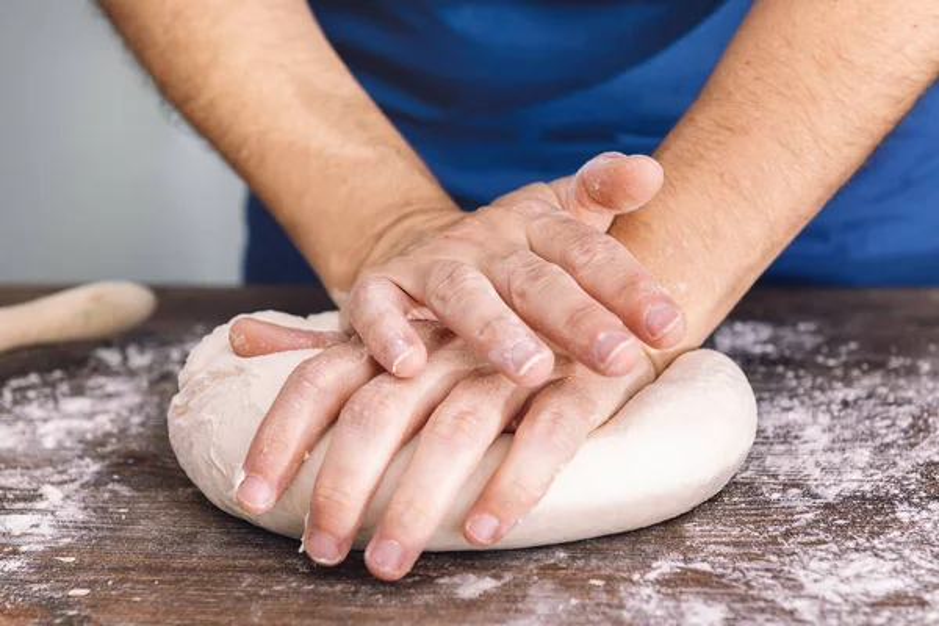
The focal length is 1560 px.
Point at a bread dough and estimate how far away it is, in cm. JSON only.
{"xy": [582, 495], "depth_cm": 56.9}
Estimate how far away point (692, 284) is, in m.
0.652
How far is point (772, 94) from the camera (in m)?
0.681
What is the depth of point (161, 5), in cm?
78.5
